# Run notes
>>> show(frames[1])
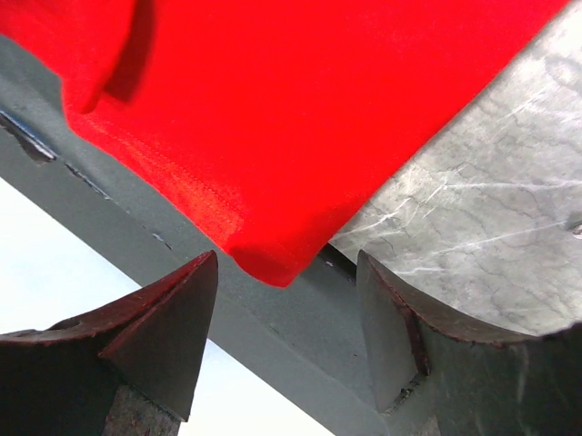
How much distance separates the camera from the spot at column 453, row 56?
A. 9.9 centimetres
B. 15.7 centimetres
A

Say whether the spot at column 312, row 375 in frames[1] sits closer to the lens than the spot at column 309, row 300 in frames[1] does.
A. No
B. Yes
A

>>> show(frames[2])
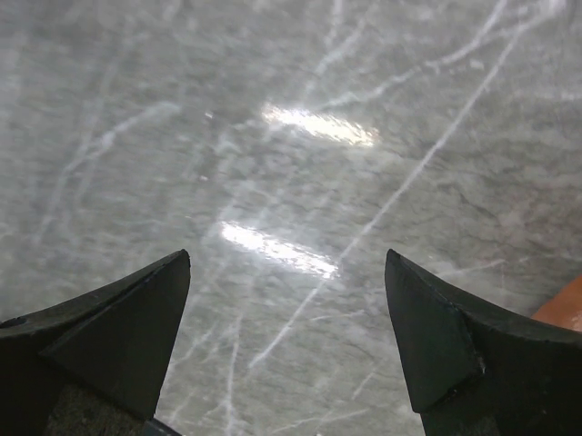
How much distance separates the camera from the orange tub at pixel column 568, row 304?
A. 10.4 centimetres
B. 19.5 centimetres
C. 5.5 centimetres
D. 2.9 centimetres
B

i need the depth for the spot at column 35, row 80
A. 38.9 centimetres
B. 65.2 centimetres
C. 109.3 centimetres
A

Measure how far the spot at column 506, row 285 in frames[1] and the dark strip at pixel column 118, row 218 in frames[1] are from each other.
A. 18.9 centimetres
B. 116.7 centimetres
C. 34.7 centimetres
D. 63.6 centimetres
A

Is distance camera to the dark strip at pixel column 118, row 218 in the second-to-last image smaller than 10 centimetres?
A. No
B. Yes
A

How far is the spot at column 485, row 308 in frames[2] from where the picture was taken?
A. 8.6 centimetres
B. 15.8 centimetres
A

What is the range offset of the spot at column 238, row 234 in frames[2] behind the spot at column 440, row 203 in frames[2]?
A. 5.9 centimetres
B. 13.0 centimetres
A

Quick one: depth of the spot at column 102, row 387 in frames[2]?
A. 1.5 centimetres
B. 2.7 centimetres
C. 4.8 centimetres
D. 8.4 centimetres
D

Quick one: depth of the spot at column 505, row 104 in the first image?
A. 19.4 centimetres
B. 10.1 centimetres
B

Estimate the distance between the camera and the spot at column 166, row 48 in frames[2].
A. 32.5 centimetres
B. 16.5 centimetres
A

